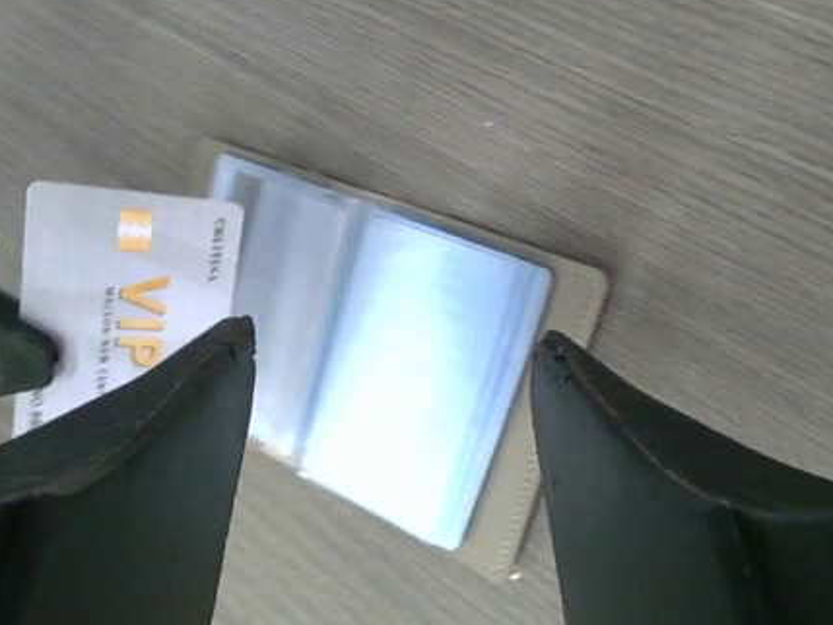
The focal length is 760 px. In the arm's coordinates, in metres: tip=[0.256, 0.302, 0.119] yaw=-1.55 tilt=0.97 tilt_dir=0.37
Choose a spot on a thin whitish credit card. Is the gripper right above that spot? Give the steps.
Thin whitish credit card: at (131, 270)
Where the gripper would land: (522, 315)
Gap right in the picture ≈ -0.086 m
Gap up in the picture ≈ 0.013 m
Picture right, in the arm's axes = (cos(yaw), sin(yaw)) = (cos(-1.55), sin(-1.55)) = (0.021, -1.000)
Picture up, in the arm's axes = (-sin(yaw), cos(yaw)) = (1.000, 0.021)
Move = gap right × picture right + gap up × picture up = -0.086 × (0.021, -1.000) + 0.013 × (1.000, 0.021) = (0.011, 0.086) m
Target = tip + move = (0.256, 0.302) + (0.011, 0.086) = (0.267, 0.388) m
Distance to move = √(0.011² + 0.086²) = 0.087 m
Lined up (within 0.02 m)? 0.087 ≥ 0.02, so no
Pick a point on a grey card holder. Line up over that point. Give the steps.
Grey card holder: at (402, 315)
Where the gripper would land: (522, 315)
Gap right in the picture ≈ -0.039 m
Gap up in the picture ≈ -0.001 m
Picture right, in the arm's axes = (cos(yaw), sin(yaw)) = (cos(-1.55), sin(-1.55)) = (0.021, -1.000)
Picture up, in the arm's axes = (-sin(yaw), cos(yaw)) = (1.000, 0.021)
Move = gap right × picture right + gap up × picture up = -0.039 × (0.021, -1.000) + (-0.001) × (1.000, 0.021) = (-0.002, 0.039) m
Target = tip + move = (0.256, 0.302) + (-0.002, 0.039) = (0.254, 0.341) m
Distance to move = √((-0.002)² + 0.039²) = 0.039 m
Lined up to begin with (within 0.02 m)? 0.039 ≥ 0.02, so no
